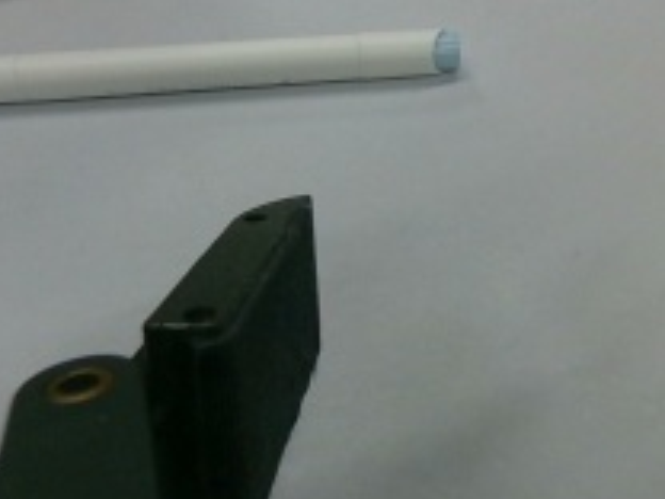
- point (337, 155) farther than point (653, 497) by: 6 centimeters
- point (62, 270) range from camera: 17 centimeters
- point (180, 158) camera distance: 18 centimeters
- point-to-point distance point (49, 139)–point (337, 155): 8 centimeters
